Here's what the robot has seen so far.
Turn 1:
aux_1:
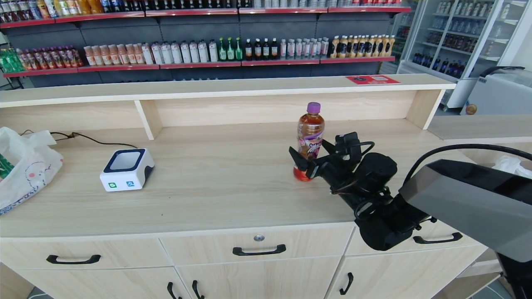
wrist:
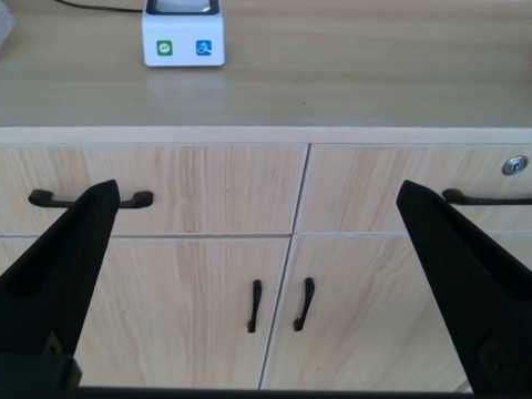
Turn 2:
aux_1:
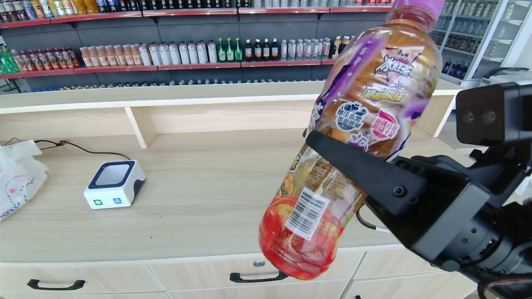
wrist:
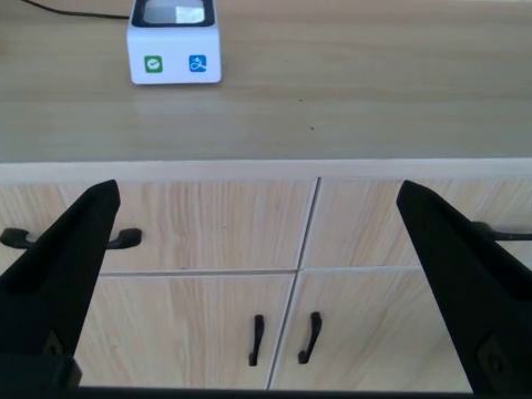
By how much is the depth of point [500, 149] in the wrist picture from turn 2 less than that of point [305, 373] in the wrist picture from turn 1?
15.2 in
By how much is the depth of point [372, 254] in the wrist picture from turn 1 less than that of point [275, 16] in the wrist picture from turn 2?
3.7 in
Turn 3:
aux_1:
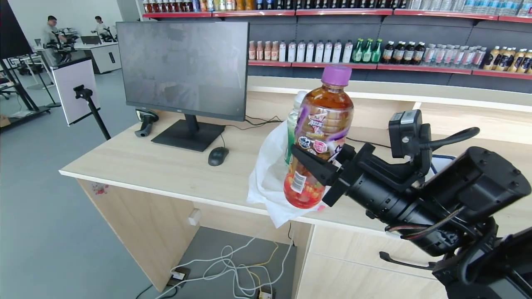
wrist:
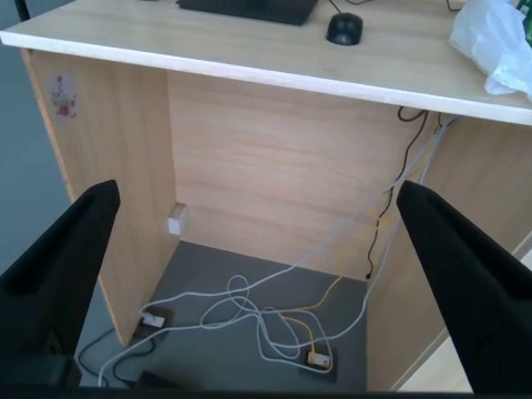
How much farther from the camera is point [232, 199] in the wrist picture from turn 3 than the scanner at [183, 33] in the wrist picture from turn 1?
30.6 in
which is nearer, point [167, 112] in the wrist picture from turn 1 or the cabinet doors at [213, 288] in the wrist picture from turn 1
point [167, 112] in the wrist picture from turn 1
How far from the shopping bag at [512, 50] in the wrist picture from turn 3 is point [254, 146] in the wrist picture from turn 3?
27.3 in
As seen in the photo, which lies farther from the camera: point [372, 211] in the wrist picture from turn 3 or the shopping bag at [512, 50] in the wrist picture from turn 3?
point [372, 211] in the wrist picture from turn 3
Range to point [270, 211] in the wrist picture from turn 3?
46.6 in
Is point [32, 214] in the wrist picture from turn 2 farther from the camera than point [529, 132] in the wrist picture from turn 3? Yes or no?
no
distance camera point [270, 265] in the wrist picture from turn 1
18.7 in
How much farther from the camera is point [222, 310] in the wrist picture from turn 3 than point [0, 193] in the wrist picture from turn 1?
32.4 in
